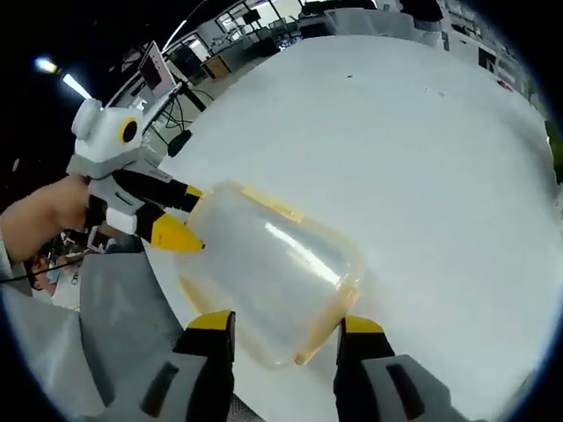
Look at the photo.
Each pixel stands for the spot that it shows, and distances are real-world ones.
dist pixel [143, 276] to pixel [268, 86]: 58 cm
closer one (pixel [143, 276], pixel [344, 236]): pixel [344, 236]
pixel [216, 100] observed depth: 55 cm
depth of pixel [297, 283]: 18 cm
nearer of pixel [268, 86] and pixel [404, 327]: pixel [404, 327]
